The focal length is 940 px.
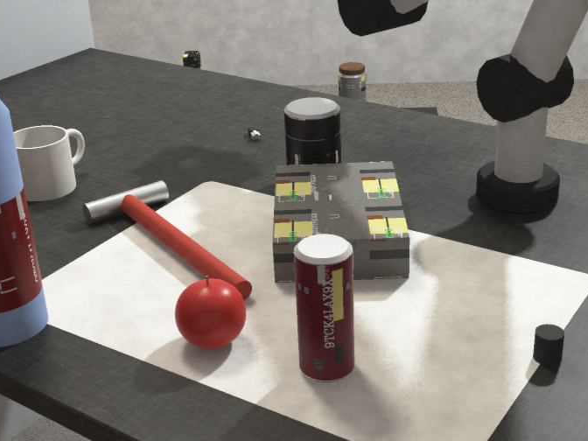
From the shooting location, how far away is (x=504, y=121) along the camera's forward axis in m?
1.132

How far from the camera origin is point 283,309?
100.0 centimetres

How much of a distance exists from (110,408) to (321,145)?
49.3cm

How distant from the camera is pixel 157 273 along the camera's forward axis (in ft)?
3.542

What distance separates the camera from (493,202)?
1.179m

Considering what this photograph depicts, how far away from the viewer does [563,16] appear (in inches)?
40.97

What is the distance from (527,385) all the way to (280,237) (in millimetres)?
315

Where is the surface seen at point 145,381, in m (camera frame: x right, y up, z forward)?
(-0.142, -0.153, 0.898)

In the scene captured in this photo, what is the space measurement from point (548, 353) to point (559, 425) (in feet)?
0.290

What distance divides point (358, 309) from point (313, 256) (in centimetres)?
18.7

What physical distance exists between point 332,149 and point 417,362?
0.408 meters

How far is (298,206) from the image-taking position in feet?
3.618

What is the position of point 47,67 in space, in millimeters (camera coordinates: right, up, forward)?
(-471, 292, 1800)

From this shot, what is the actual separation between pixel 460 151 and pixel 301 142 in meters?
0.267

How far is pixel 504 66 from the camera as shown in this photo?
110.6 cm

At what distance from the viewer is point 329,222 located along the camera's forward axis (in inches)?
41.79

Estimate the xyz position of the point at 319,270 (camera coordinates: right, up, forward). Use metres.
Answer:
(0.023, -0.044, 0.824)

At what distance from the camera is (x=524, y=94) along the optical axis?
109.3 centimetres
